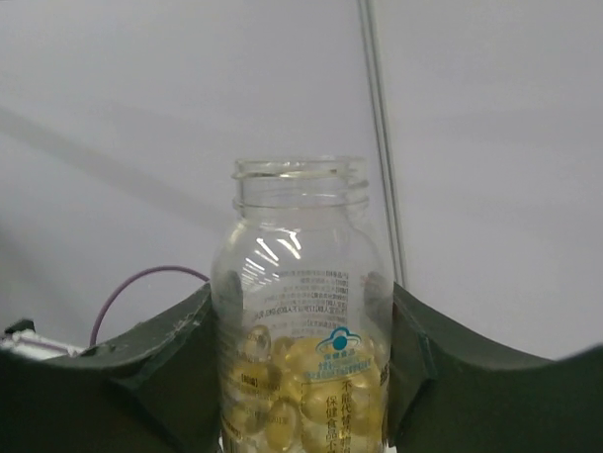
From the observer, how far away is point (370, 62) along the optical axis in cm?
91.8

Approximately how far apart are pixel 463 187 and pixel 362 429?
794 millimetres

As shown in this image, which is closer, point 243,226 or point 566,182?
point 243,226

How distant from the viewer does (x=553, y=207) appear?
2.030 ft

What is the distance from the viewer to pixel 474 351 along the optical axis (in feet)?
0.230

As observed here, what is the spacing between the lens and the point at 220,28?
29.38 inches

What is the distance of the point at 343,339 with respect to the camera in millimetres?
88

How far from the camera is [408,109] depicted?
90.6 cm

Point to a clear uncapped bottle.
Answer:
(301, 366)

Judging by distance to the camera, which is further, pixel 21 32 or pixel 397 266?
pixel 397 266

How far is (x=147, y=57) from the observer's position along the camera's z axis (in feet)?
2.302

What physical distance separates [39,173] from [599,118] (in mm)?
889

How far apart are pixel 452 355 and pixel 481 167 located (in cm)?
76.1

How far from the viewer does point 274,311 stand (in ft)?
0.287

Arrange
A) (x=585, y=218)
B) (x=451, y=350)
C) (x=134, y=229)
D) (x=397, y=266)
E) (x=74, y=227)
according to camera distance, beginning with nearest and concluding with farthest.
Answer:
(x=451, y=350) → (x=585, y=218) → (x=74, y=227) → (x=134, y=229) → (x=397, y=266)

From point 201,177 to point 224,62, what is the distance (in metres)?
0.235

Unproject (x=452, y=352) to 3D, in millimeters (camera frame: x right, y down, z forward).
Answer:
(27, 23, 69)

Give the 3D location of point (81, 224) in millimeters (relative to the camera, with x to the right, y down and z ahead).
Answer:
(-420, -5, 737)
